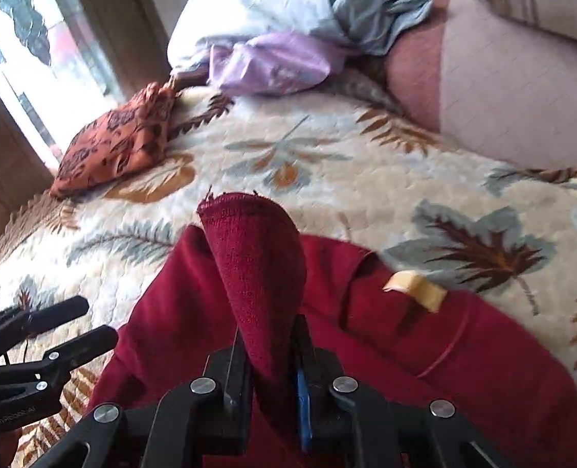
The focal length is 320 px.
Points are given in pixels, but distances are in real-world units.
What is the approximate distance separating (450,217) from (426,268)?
70 millimetres

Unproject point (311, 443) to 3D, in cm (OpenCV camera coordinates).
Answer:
(0.6, 5.0, 6.4)

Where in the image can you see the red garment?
(257, 269)

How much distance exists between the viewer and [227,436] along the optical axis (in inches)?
2.52

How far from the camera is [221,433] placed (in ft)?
0.212

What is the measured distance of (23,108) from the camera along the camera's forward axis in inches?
24.52

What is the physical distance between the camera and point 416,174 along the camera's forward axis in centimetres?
33.1

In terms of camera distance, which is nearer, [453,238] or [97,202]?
[453,238]

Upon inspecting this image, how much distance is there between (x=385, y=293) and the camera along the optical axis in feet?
0.760

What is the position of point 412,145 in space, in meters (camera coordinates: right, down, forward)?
(0.157, -0.112, 0.365)

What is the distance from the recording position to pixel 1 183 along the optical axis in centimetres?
63.6

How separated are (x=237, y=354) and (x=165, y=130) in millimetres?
487

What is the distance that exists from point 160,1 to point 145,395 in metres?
1.143

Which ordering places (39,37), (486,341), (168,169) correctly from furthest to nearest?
1. (39,37)
2. (168,169)
3. (486,341)

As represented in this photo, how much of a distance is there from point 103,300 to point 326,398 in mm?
307

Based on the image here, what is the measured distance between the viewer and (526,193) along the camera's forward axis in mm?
279

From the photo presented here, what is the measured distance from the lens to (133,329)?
0.234 metres

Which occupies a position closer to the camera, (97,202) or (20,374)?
(20,374)
